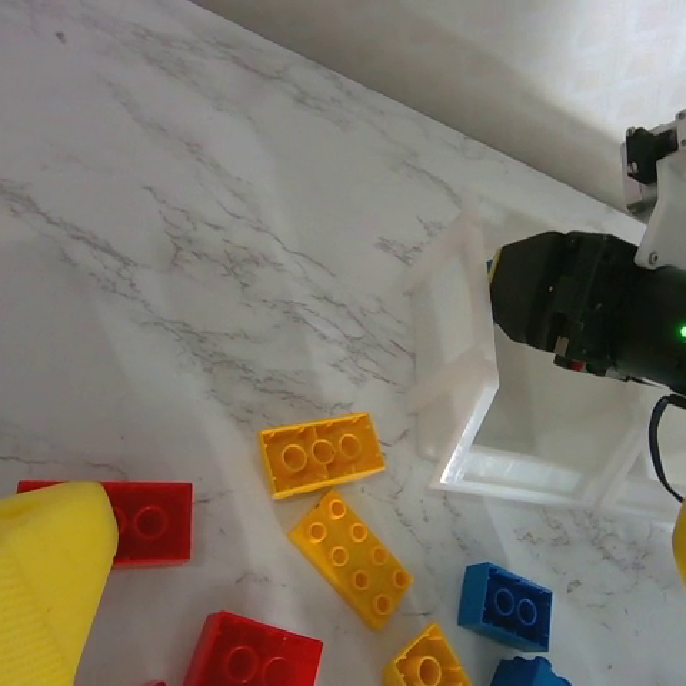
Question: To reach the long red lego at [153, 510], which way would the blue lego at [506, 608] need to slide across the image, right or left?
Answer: Left.

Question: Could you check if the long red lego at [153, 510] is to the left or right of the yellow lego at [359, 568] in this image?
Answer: Left.

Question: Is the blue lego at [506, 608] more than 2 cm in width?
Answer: Yes.

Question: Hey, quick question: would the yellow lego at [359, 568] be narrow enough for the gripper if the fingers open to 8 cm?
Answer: Yes.

